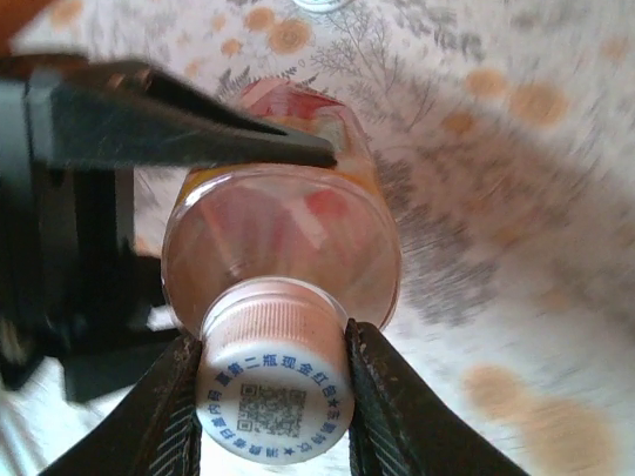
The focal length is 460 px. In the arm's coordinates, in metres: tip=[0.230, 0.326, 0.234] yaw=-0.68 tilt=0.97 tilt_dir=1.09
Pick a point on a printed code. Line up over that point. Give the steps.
Printed code: pixel (271, 410)
Spot straight below the gripper: (270, 351)
Offset right in the picture ≈ 0.004 m
Offset up in the picture ≈ -0.011 m
Picture right, in the arm's axes = (cos(yaw), sin(yaw)) = (cos(-0.68), sin(-0.68)) = (0.778, -0.629)
Picture up, in the arm's axes = (-sin(yaw), cos(yaw)) = (0.629, 0.778)
Move = offset right × picture right + offset up × picture up = 0.004 × (0.778, -0.629) + (-0.011) × (0.629, 0.778) = (-0.004, -0.011) m
New position = tip + move = (0.230, 0.326) + (-0.004, -0.011) = (0.226, 0.315) m
Distance to move = √((-0.004)² + (-0.011)²) = 0.012 m
Lined up before the move (within 0.02 m)? 0.012 < 0.02, so yes
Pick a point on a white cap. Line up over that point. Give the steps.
White cap: pixel (274, 381)
Spot straight below the gripper: (270, 351)
Offset right in the picture ≈ 0.005 m
Offset up in the picture ≈ -0.006 m
Picture right, in the arm's axes = (cos(yaw), sin(yaw)) = (cos(-0.68), sin(-0.68)) = (0.778, -0.629)
Picture up, in the arm's axes = (-sin(yaw), cos(yaw)) = (0.629, 0.778)
Move = offset right × picture right + offset up × picture up = 0.005 × (0.778, -0.629) + (-0.006) × (0.629, 0.778) = (0.000, -0.008) m
New position = tip + move = (0.230, 0.326) + (0.000, -0.008) = (0.230, 0.318) m
Distance to move = √(0.000² + (-0.008)²) = 0.008 m
Lined up before the move (within 0.02 m)? 0.008 < 0.02, so yes
